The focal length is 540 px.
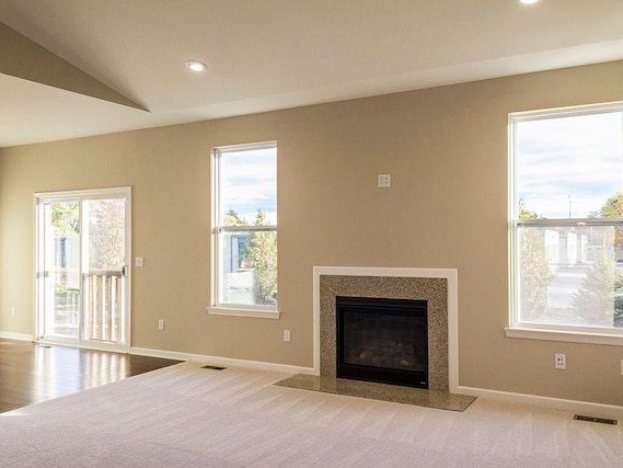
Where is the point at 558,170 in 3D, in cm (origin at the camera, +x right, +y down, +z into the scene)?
(202, -52, 441)

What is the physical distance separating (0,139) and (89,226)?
1656 millimetres

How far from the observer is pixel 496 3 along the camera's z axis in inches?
138

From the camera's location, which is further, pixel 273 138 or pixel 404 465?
pixel 273 138

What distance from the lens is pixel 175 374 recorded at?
17.8 ft

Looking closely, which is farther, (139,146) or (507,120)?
(139,146)

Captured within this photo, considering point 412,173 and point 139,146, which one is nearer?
point 412,173

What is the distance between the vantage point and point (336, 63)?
4.40 meters

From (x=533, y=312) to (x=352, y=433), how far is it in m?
1.88

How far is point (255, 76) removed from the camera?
187 inches

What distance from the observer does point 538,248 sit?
448cm

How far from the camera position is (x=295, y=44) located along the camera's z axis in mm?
4215

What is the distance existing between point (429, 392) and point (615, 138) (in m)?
2.55

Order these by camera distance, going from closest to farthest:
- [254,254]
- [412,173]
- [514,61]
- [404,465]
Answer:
[404,465], [514,61], [412,173], [254,254]

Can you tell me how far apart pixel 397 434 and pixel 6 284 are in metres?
6.38

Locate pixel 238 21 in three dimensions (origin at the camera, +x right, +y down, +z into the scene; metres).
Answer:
(-0.54, -1.58, 4.01)

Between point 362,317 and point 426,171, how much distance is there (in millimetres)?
1492

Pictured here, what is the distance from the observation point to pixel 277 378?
521 centimetres

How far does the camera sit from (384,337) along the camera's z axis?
5.07 meters

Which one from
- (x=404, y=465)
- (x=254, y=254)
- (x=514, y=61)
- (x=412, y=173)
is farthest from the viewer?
(x=254, y=254)

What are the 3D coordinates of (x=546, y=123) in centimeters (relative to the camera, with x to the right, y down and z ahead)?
(194, -91, 446)

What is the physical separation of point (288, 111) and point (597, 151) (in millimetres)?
2858

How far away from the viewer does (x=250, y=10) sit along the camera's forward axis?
12.7ft
